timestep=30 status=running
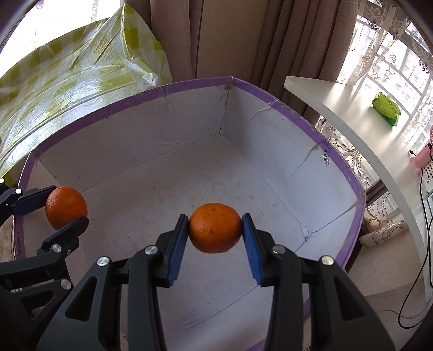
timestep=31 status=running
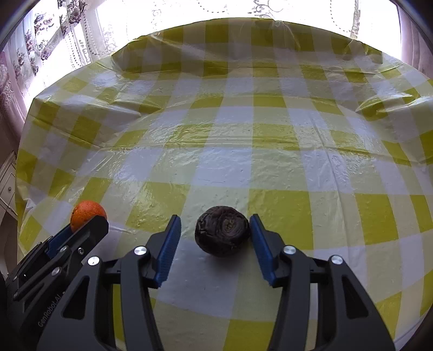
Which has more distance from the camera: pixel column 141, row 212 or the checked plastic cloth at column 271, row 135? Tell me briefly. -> The checked plastic cloth at column 271, row 135, by depth.
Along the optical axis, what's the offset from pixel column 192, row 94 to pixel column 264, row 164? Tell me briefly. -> -0.143 metres.
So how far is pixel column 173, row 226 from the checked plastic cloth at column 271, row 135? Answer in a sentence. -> I get 0.159 metres.
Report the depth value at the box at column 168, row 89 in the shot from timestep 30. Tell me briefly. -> Roughly 0.180 metres.
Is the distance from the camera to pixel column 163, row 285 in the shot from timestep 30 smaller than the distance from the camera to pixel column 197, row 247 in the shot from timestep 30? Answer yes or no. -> Yes
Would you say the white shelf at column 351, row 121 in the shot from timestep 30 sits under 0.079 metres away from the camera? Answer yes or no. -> No
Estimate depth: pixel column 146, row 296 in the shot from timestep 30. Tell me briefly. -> Roughly 0.047 metres from the viewpoint.
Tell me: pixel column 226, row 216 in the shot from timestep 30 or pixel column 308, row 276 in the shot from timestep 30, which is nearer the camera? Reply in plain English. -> Going with pixel column 308, row 276 in the shot from timestep 30.
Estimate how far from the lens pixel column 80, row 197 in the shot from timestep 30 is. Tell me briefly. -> About 0.113 metres from the camera.
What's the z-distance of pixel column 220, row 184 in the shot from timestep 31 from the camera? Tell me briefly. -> 0.160 metres, roughly.
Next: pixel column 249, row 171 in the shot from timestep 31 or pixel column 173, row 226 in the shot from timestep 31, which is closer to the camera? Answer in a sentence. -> Pixel column 173, row 226 in the shot from timestep 31 sits closer.
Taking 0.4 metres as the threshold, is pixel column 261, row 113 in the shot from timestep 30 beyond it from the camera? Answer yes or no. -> No
